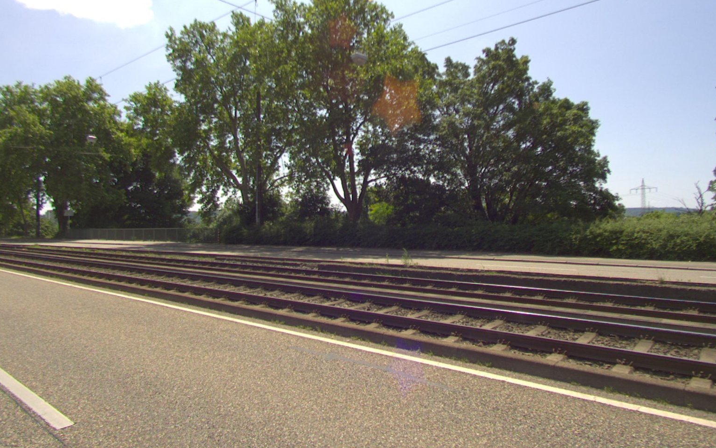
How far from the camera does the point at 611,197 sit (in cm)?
2605

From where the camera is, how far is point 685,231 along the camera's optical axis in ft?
60.4

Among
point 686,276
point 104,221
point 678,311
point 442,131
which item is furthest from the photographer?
point 104,221

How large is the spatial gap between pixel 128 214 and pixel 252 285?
6056 cm

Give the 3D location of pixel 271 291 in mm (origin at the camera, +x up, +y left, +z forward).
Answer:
(-1577, 2070, 11178)

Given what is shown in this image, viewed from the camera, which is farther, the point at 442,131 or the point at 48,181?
the point at 48,181

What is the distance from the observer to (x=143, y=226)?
71.2 m

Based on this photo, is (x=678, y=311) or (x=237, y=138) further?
(x=237, y=138)

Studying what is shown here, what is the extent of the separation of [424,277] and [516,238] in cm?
1103

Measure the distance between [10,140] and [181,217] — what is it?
25.3 m

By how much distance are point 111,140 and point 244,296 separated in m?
59.2

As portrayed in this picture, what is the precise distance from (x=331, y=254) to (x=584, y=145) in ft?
46.8

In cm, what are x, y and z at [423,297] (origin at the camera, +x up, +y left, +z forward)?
(-155, -142, 1024)

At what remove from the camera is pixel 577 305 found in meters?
9.65

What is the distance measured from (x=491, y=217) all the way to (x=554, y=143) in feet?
17.4

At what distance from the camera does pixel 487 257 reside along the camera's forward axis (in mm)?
22677

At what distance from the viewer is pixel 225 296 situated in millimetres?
11355

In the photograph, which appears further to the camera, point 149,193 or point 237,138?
point 149,193

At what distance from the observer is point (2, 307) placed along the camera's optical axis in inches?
367

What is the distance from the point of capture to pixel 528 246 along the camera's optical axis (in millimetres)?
21636

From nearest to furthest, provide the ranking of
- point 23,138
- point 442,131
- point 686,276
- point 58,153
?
point 686,276
point 442,131
point 23,138
point 58,153

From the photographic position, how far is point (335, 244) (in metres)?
28.8

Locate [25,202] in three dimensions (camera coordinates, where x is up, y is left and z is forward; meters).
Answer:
(3.13, 49.32, 67.80)
